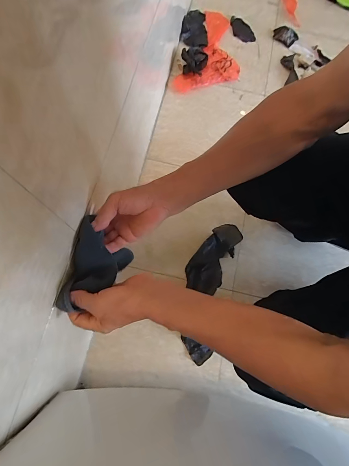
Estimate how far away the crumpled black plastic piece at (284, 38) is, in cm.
81.9
